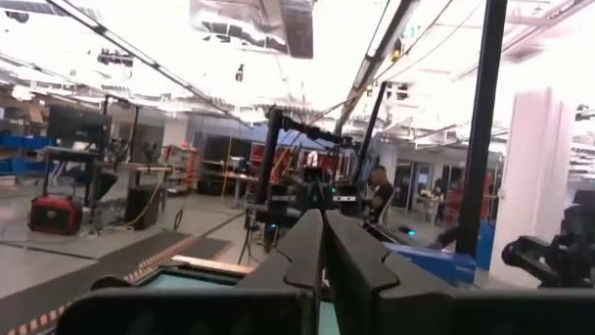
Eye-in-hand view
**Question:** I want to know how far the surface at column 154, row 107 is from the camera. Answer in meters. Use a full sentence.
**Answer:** The z-distance from the camera to the surface at column 154, row 107 is 5.27 metres.

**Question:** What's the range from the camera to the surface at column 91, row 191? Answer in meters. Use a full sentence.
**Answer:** The camera depth at the surface at column 91, row 191 is 4.26 metres.

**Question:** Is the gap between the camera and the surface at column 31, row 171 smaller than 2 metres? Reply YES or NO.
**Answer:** NO

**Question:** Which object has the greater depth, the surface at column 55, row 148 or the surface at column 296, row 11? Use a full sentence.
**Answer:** In this photo, of the surface at column 55, row 148 and the surface at column 296, row 11, the more distant one is the surface at column 55, row 148.

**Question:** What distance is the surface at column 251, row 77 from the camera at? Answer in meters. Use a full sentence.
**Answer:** In camera coordinates, the surface at column 251, row 77 has a depth of 5.24 metres.

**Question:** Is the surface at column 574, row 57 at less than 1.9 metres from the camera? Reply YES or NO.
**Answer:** NO

